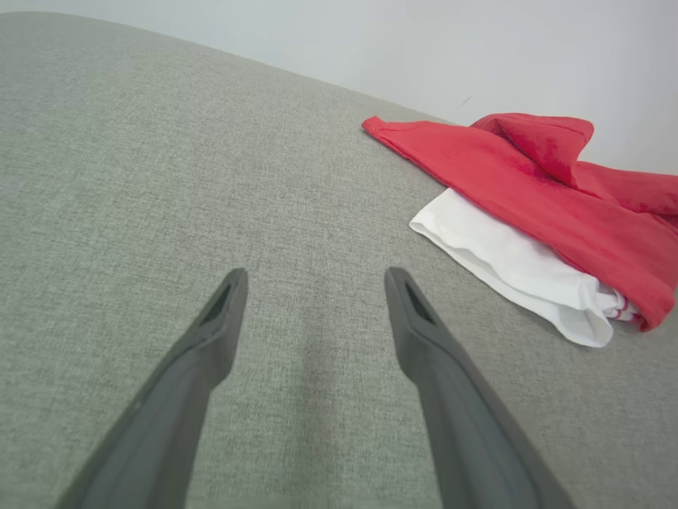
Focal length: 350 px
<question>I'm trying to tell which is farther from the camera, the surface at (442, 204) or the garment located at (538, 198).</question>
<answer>the garment located at (538, 198)</answer>
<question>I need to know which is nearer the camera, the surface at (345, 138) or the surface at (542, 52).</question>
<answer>the surface at (345, 138)</answer>
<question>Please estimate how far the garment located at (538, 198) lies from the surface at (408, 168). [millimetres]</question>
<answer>~109 mm</answer>
